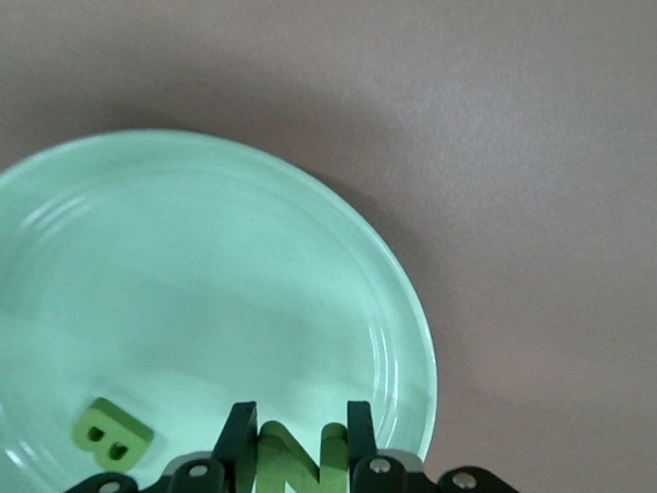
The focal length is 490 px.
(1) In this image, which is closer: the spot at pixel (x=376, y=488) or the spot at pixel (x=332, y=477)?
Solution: the spot at pixel (x=376, y=488)
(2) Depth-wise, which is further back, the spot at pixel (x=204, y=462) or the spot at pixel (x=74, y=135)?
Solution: the spot at pixel (x=74, y=135)
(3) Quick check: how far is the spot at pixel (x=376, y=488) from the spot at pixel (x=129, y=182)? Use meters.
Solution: 0.134 m
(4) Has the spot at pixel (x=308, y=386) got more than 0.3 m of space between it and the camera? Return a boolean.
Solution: false
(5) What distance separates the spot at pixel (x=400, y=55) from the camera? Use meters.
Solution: 0.178 m
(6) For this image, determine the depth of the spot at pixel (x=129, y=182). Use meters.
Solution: 0.178 m
